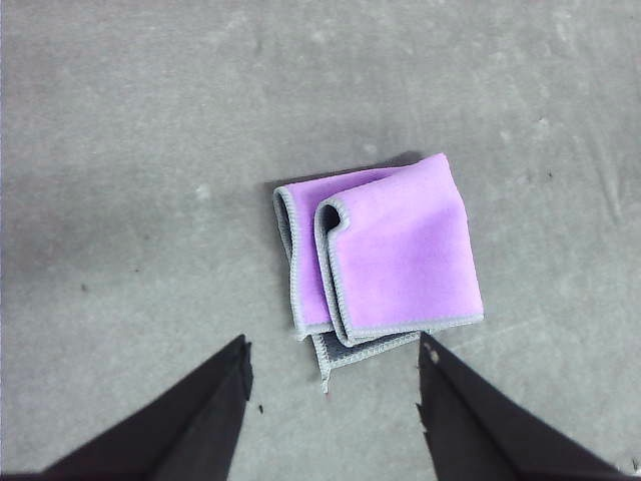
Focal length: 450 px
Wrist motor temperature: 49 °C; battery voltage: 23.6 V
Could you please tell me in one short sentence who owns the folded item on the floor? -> I can't tell who owns it from the photo.
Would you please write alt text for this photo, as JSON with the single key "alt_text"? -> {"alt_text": "A folded purple cloth with grey stitched edges lies on a grey surface, with two dark gripper fingers at the bottom of the view."}
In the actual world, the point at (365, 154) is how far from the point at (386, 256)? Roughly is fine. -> roughly 3in
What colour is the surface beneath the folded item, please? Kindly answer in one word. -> Grey
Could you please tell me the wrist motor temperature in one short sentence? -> The wrist motor temperature is 49 °C.
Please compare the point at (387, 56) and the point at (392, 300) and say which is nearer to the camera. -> the point at (392, 300)
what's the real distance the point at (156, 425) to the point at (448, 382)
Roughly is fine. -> roughly 2in
